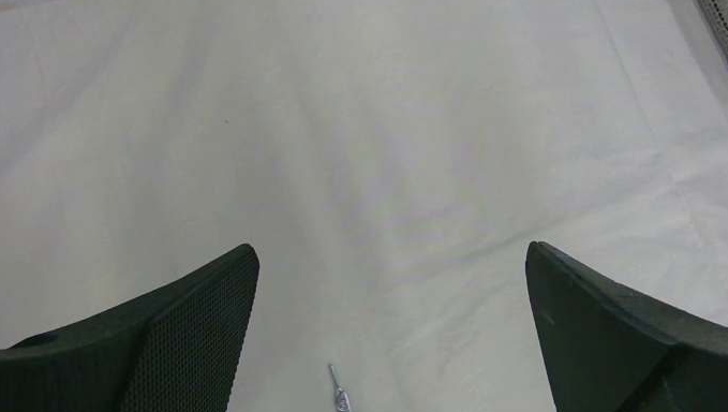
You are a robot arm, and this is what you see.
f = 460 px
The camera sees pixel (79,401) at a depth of 6.7 cm.
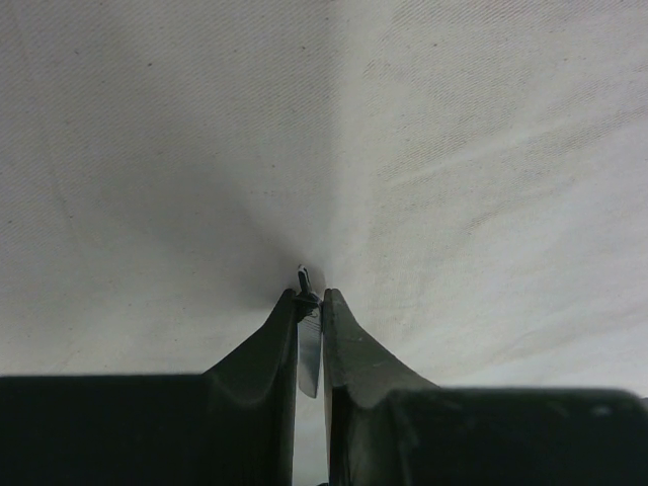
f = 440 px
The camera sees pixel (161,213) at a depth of 11.9 cm.
